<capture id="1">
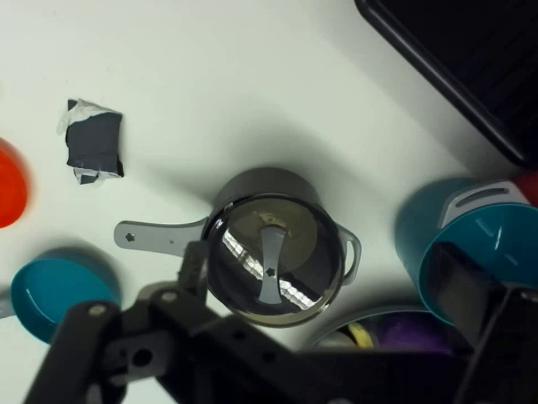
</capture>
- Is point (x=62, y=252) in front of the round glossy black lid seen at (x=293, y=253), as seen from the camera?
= No.
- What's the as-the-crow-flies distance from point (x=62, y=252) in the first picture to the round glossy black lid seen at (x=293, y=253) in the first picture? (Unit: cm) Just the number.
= 24.6
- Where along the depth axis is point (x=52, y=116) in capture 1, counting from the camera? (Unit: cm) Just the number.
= 36.6
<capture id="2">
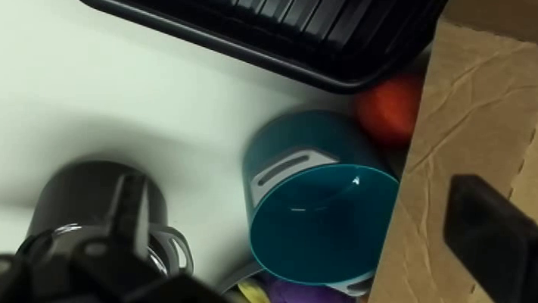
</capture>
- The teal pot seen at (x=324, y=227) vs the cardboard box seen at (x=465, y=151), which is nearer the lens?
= cardboard box
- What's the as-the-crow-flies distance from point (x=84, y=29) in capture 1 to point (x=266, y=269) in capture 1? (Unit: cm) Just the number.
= 25.4
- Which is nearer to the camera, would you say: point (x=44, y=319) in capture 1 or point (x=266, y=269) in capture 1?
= point (x=266, y=269) in capture 1
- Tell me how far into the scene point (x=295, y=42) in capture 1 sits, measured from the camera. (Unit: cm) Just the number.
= 34.5
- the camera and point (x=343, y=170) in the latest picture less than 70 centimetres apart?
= Yes.
